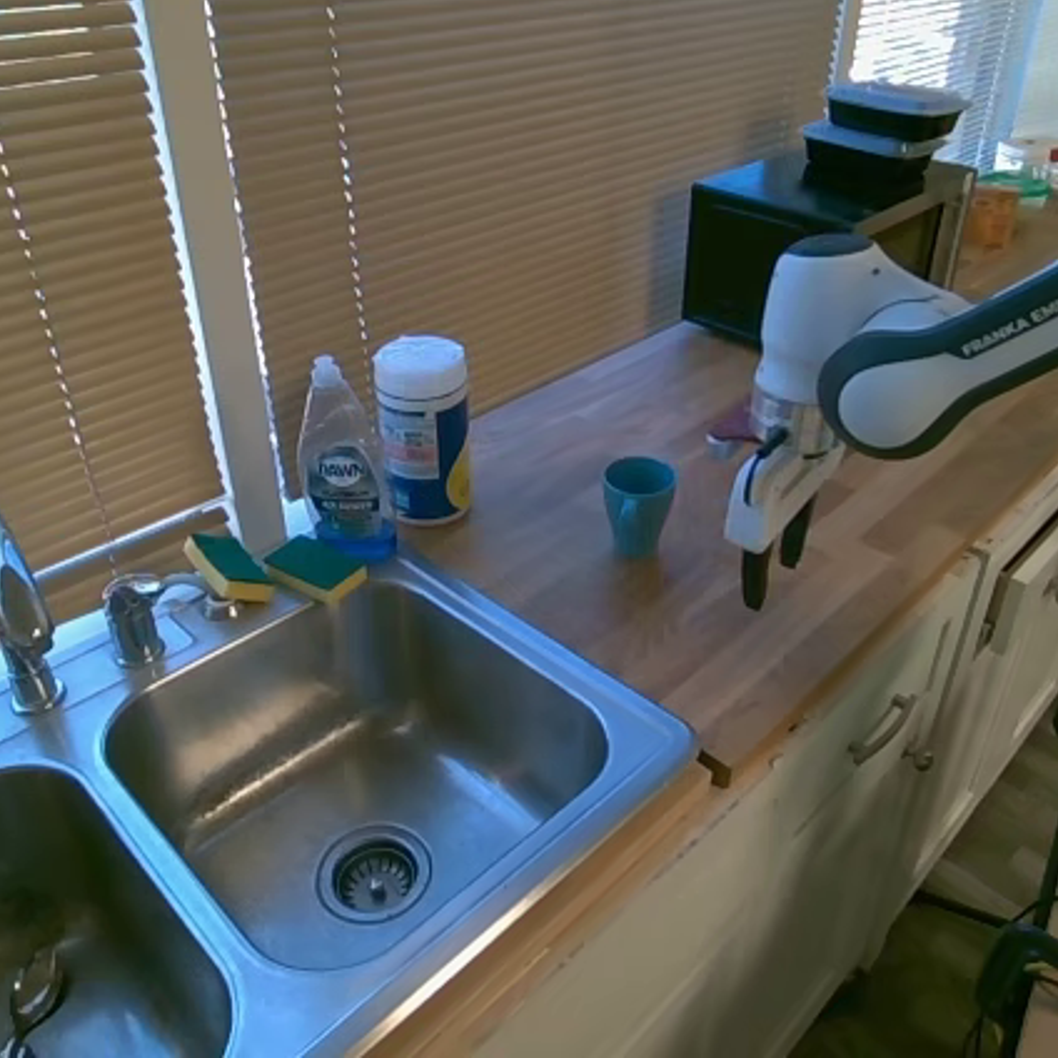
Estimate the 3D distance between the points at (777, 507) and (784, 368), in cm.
12.3
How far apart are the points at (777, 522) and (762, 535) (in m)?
0.032
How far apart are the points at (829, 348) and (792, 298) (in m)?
0.052
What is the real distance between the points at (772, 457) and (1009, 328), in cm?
23.7
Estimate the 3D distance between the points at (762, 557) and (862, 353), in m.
0.253
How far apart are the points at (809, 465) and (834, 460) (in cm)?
6.7
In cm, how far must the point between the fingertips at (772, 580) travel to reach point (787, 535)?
5.0
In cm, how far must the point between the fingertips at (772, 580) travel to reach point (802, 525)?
6.2
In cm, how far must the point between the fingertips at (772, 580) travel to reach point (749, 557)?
8.3
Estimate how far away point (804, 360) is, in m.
0.834
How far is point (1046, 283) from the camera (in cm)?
66.1
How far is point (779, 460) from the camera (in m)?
0.866
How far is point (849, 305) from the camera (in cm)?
80.9
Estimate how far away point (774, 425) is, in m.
0.874
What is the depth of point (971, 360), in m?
0.693
